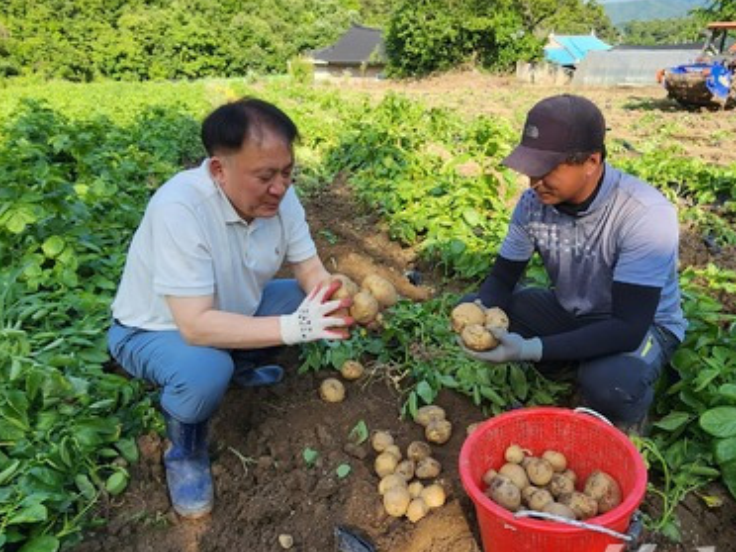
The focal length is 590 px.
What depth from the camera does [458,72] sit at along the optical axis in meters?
29.9

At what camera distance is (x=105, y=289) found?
10.7 ft

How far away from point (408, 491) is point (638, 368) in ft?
3.11

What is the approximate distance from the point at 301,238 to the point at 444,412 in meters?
0.95

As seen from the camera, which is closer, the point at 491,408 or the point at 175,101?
the point at 491,408

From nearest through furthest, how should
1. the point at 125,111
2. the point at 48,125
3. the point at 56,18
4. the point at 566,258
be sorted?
the point at 566,258
the point at 48,125
the point at 125,111
the point at 56,18

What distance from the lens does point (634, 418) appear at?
2203 mm

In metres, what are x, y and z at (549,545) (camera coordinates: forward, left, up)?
(1.54, -0.49, -0.72)

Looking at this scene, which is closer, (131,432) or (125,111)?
(131,432)

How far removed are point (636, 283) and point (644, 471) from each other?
2.28 feet

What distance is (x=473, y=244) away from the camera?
3.87m

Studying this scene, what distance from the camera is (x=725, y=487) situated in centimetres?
205

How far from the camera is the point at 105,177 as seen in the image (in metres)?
4.84

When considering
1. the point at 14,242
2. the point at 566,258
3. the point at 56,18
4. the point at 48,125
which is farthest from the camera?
the point at 56,18

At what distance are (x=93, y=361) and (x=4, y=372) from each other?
1.11ft

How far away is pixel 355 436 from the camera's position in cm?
243

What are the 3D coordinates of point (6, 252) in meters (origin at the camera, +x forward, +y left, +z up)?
(3.59, 2.10, 0.13)

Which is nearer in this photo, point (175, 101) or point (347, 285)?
point (347, 285)

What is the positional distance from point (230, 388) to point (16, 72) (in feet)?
122

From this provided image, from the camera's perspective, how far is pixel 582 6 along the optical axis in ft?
101

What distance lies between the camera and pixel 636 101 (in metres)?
16.9

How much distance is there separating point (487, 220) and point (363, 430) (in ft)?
7.97

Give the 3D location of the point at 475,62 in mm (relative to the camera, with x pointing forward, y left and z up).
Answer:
(29717, -5492, 10730)
